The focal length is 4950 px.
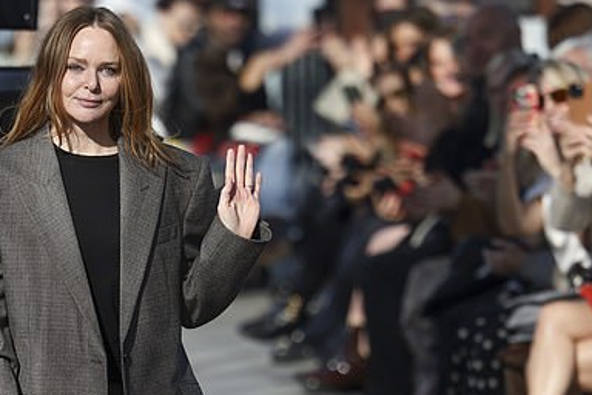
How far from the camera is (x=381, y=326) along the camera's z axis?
22434 mm

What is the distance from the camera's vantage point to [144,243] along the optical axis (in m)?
11.7

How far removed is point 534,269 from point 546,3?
57.5ft

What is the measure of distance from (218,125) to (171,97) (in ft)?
2.30

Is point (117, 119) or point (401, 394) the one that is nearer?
point (117, 119)

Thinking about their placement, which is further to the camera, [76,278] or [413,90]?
[413,90]

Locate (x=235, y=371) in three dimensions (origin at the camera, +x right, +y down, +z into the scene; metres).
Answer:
(-0.33, 0.95, 27.10)

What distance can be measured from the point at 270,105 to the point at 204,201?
22.3 metres

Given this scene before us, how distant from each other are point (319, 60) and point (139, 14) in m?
3.40

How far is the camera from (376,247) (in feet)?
76.4

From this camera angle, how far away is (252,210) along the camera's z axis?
455 inches

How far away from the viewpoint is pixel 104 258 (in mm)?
11713

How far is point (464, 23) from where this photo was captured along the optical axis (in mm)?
22868

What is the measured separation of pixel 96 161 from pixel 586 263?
628 cm

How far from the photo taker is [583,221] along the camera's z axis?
17.8m

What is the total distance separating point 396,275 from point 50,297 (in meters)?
10.6

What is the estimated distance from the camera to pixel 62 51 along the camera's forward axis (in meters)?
11.8

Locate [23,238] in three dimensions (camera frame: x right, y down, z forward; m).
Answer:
(-0.64, 0.10, 11.67)

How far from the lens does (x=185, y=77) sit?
33740 millimetres

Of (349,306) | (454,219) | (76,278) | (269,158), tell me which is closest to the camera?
(76,278)

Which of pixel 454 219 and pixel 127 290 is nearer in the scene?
pixel 127 290

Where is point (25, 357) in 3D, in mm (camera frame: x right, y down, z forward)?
(-636, 375, 11624)

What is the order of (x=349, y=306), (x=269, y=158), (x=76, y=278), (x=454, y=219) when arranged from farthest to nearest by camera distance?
(x=269, y=158) → (x=349, y=306) → (x=454, y=219) → (x=76, y=278)
